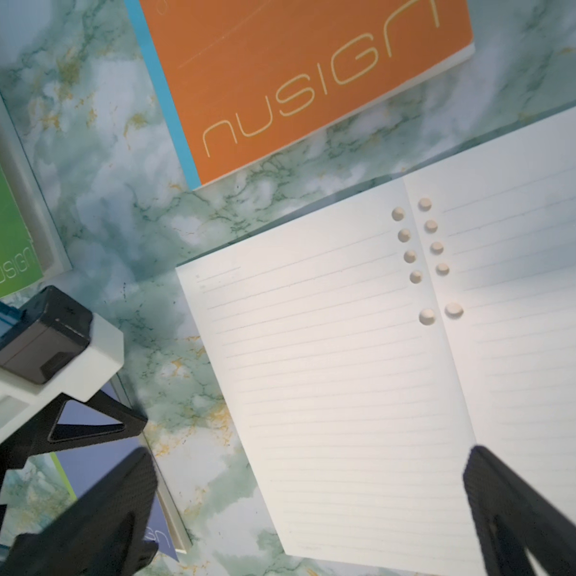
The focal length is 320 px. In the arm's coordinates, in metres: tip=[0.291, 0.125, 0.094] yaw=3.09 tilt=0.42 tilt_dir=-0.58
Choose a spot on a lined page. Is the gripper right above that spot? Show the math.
Lined page: pixel (339, 382)
Spot straight below the gripper: (355, 346)
Offset right in the picture ~ -0.008 m
Offset up in the picture ~ -0.022 m
Picture right, in the arm's axes = (cos(yaw), sin(yaw)) = (cos(3.09), sin(3.09)) = (-0.999, 0.052)
Picture up, in the arm's axes = (-sin(yaw), cos(yaw)) = (-0.052, -0.999)
Move = offset right * picture right + offset up * picture up = -0.008 * (-0.999, 0.052) + (-0.022) * (-0.052, -0.999) = (0.009, 0.022) m
Target = tip + move = (0.291, 0.125) + (0.009, 0.022) = (0.300, 0.147) m
Distance to move = sqrt(0.009**2 + 0.022**2) = 0.024 m
Lined up (within 0.02 m)? 0.024 >= 0.02, so no
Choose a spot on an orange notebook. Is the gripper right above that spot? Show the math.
Orange notebook: pixel (262, 70)
Spot straight below the gripper: (355, 346)
Offset right in the picture ~ -0.051 m
Offset up in the picture ~ 0.126 m
Picture right, in the arm's axes = (cos(yaw), sin(yaw)) = (cos(3.09), sin(3.09)) = (-0.999, 0.052)
Picture up, in the arm's axes = (-sin(yaw), cos(yaw)) = (-0.052, -0.999)
Move = offset right * picture right + offset up * picture up = -0.051 * (-0.999, 0.052) + 0.126 * (-0.052, -0.999) = (0.044, -0.129) m
Target = tip + move = (0.291, 0.125) + (0.044, -0.129) = (0.335, -0.004) m
Distance to move = sqrt(0.044**2 + (-0.129)**2) = 0.136 m
Lined up (within 0.02 m)? 0.136 >= 0.02, so no
